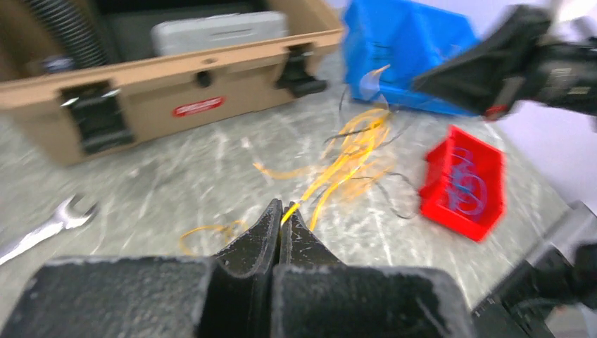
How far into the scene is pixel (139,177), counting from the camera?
About 44.5 cm.
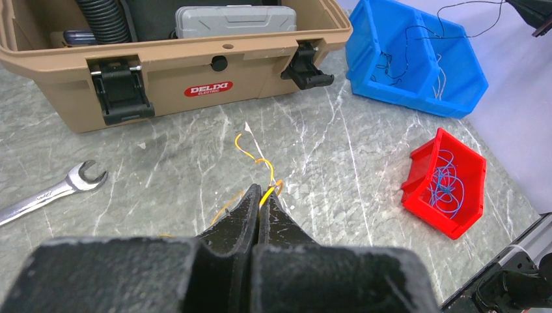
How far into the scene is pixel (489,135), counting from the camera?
About 74.4 cm.
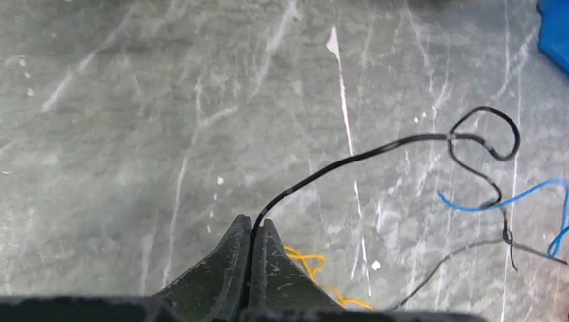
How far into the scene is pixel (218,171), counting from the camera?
About 25.9 cm.
